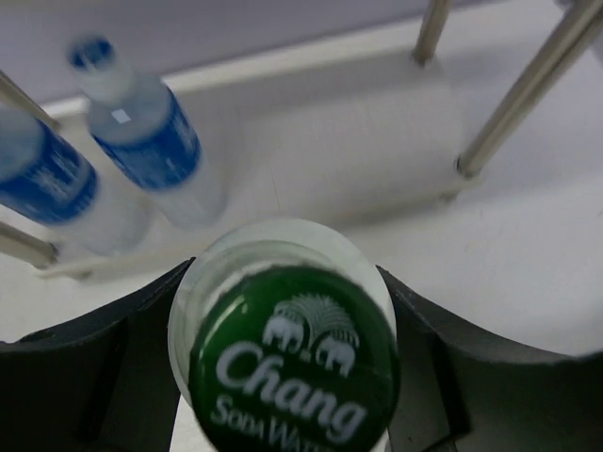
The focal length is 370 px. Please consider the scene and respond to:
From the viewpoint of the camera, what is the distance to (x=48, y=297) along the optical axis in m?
0.429

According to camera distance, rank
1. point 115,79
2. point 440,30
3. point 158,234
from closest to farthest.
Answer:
point 115,79 < point 158,234 < point 440,30

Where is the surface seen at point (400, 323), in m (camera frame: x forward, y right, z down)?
(0.095, 0.026, 0.025)

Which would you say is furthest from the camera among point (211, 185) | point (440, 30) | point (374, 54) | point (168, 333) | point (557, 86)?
point (557, 86)

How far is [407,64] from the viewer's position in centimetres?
45.2

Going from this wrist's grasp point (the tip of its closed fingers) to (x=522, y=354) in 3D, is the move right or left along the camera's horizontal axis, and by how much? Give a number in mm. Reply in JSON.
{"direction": "right", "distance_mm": 45}

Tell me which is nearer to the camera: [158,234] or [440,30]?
[158,234]

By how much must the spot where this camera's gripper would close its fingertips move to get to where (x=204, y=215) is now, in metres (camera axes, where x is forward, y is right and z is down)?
(0.216, -0.088, -0.031)

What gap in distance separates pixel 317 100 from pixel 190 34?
202 millimetres

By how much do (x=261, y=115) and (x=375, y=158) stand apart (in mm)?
142

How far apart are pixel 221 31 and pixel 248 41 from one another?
42 mm

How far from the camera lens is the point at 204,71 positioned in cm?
53.2

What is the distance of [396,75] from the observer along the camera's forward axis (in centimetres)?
44.6

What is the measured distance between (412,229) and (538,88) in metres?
0.207

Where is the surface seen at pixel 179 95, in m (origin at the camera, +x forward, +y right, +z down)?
(0.445, -0.146, -0.161)

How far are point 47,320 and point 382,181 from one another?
0.411 m

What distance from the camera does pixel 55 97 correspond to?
51.4cm

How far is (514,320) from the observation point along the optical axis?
407mm

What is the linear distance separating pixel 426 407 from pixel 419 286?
36.6cm

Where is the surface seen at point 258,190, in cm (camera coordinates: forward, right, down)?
(39.8, -4.5, -4.1)

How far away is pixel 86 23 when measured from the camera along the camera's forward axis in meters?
0.433

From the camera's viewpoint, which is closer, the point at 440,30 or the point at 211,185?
the point at 211,185

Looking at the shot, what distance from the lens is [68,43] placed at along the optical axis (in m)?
0.450

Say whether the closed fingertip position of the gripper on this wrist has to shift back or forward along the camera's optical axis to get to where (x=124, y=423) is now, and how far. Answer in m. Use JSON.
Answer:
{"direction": "back", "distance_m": 0.069}

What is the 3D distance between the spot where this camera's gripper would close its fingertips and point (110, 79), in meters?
0.157

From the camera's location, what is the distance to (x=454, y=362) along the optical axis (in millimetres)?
62

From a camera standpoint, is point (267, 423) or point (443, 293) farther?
point (443, 293)
